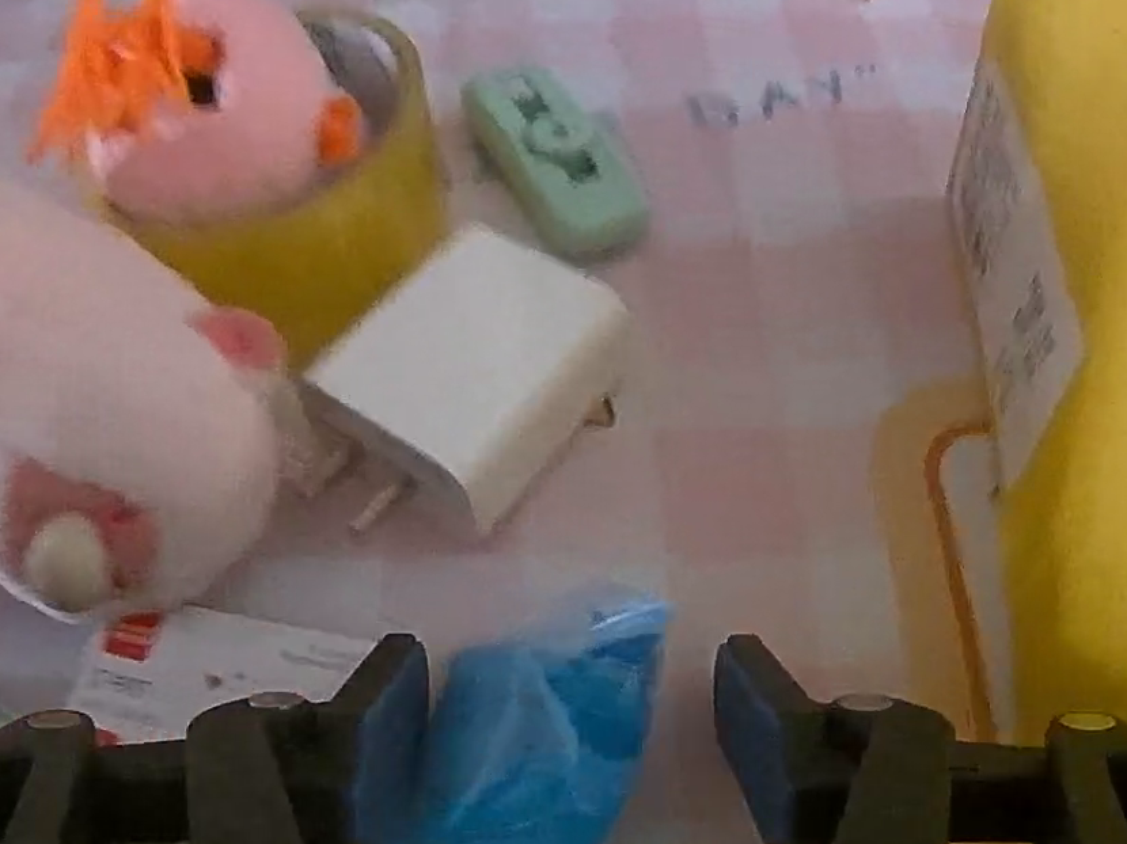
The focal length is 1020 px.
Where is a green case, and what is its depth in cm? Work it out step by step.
Position in the image: (556, 162)
Opposite edges: (509, 194), (605, 127)
Apparent span = √((605 − 509)² + (194 − 127)²) = 117 px
Physical span ≈ 2.8 cm
Distance from the camera = focal length × physical span / apparent span = 1020 × 2.8 / 117 = 24.4 cm
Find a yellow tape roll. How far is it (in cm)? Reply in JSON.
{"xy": [314, 208], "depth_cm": 19.2}
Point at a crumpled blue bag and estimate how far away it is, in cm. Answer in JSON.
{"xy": [532, 763], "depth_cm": 13.2}
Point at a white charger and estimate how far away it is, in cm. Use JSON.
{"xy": [473, 379], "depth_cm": 18.3}
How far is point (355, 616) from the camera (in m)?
0.183
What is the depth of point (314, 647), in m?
0.163
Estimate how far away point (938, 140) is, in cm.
25.6
